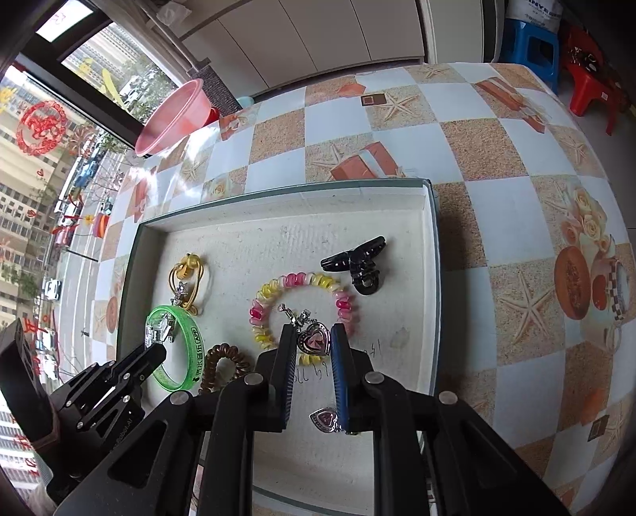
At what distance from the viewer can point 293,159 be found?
0.691ft

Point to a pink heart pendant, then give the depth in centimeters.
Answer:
(314, 340), 12.9 centimeters

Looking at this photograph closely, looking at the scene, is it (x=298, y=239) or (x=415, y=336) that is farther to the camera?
(x=298, y=239)

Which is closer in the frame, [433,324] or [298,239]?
[433,324]

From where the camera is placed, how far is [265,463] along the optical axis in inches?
5.73

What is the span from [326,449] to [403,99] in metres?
0.307

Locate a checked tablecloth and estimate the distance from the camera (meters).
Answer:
(497, 159), 0.138 meters

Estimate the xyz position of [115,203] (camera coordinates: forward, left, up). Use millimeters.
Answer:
(340, 371, 129)

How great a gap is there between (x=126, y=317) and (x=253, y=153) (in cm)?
23.1

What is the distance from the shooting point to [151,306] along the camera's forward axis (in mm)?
234

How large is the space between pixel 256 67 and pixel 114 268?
123.5 centimetres

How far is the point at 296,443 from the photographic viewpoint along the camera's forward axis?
0.143m

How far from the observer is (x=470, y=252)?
137 mm

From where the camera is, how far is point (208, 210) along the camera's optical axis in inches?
7.64

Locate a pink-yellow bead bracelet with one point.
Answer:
(294,280)

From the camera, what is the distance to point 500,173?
13.6 centimetres

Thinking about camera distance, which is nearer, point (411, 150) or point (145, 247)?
point (411, 150)

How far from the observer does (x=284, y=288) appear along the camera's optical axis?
172 mm

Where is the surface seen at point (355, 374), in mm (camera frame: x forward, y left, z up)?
(83, -16, -38)

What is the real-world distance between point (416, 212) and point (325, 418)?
14.9cm
